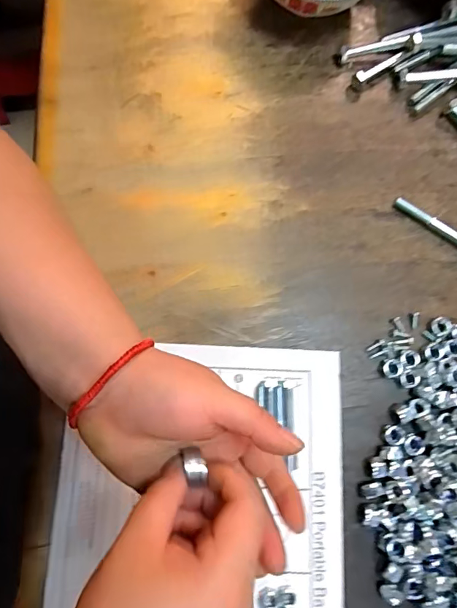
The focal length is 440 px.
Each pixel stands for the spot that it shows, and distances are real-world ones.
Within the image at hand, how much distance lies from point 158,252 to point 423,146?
0.28 metres

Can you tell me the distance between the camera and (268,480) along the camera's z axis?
27.4cm

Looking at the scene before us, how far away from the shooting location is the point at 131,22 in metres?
0.43

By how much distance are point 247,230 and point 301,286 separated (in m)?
0.07

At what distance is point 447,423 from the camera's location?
0.37m

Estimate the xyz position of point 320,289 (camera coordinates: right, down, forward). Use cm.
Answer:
(8.2, -1.4, 39.6)

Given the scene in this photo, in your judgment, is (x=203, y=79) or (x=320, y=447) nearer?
(x=320, y=447)

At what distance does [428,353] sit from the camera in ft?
1.28

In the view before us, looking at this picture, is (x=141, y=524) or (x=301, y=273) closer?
(x=141, y=524)

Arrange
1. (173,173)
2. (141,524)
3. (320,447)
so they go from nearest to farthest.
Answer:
(141,524) < (320,447) < (173,173)

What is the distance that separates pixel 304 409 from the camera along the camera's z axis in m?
0.37

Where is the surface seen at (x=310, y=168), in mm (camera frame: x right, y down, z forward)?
(77, -129, 415)

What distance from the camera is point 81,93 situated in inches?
16.17

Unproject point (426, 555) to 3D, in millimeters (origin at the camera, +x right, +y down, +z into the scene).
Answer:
(147, 186, 345)

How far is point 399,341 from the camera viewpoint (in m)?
0.39

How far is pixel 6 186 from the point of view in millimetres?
277

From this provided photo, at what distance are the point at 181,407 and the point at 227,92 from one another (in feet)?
1.06

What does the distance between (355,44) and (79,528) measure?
1.671 ft

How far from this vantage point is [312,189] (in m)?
0.41

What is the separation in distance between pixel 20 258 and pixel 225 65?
0.29m

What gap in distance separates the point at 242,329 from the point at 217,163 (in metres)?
0.16

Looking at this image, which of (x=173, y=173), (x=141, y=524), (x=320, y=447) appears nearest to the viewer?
(x=141, y=524)
